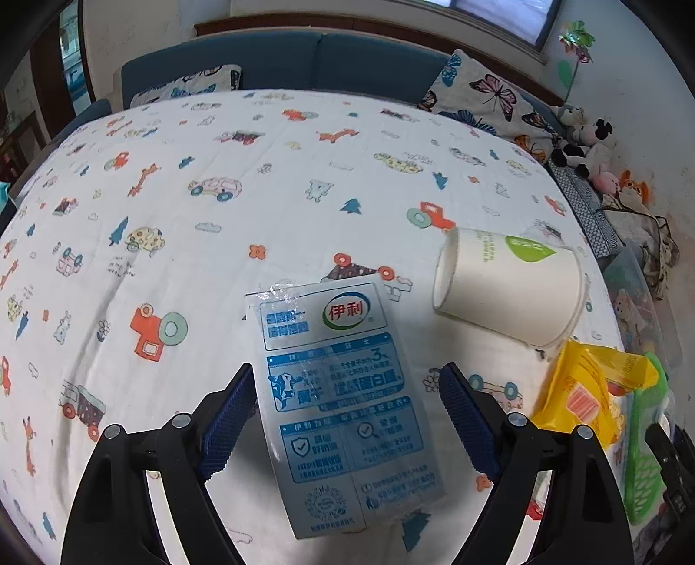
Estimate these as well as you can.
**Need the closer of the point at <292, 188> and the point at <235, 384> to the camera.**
The point at <235, 384>.

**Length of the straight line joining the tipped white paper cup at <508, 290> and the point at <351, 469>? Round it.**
11cm.

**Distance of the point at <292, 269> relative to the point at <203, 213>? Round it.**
9cm.

